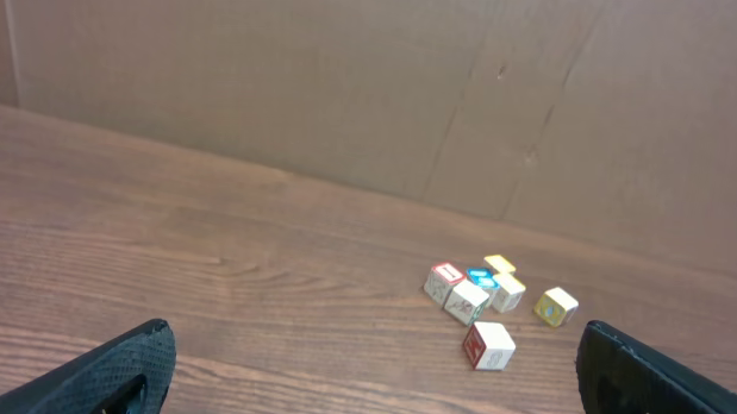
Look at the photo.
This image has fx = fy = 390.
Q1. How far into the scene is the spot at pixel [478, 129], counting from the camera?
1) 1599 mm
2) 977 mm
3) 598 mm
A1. 3)

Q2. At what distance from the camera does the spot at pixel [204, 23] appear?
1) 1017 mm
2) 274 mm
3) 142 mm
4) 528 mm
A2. 4)

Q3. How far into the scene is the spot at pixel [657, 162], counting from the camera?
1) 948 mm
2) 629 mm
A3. 2)

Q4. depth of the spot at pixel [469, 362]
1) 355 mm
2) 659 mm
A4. 1)

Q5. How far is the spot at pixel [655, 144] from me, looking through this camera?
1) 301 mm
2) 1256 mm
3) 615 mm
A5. 3)

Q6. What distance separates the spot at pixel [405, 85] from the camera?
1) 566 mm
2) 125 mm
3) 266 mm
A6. 1)

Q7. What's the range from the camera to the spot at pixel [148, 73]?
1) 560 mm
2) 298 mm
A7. 1)

